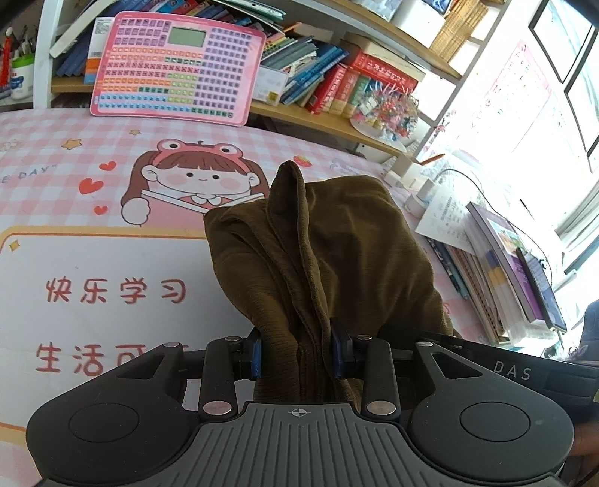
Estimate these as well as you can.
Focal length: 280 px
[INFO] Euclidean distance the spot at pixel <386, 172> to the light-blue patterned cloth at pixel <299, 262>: Can't see any light-blue patterned cloth
[INFO] pink keyboard toy (x, y): <176, 64>
